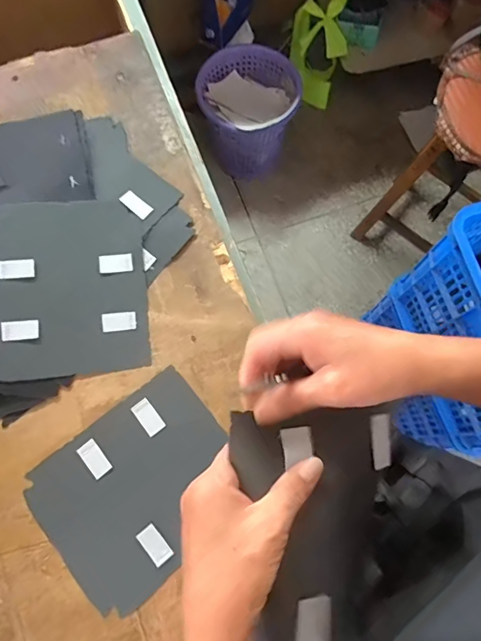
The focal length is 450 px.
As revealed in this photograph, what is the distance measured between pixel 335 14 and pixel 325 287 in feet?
2.882

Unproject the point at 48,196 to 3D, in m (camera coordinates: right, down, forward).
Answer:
(-0.226, -0.146, 0.525)

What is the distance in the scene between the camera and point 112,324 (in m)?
0.501

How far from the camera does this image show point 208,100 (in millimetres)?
1271

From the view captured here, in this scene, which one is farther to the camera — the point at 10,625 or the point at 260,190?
the point at 260,190

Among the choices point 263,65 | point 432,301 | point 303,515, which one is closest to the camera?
point 303,515

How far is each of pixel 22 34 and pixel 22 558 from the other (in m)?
1.086

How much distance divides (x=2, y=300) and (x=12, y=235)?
76 mm

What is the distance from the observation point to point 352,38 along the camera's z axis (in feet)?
4.745

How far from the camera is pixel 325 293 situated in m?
1.412

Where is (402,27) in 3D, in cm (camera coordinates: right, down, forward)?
(57.3, -103.7, 157.7)

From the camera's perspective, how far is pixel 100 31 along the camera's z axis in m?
1.025

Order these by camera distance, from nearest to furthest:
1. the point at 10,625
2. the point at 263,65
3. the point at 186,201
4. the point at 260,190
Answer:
1. the point at 10,625
2. the point at 186,201
3. the point at 263,65
4. the point at 260,190

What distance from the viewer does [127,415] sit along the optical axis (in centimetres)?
47.5

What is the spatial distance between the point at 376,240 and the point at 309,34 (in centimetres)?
69.4

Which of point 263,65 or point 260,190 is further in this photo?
point 260,190

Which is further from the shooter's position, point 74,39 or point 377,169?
point 377,169

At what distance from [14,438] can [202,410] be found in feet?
0.655

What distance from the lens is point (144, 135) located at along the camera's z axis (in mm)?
584

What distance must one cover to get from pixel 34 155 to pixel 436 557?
1.953 ft

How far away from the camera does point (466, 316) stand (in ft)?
2.574

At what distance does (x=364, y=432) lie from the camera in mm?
310

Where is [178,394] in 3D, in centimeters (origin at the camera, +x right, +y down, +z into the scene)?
(-6.8, 8.0, 48.5)
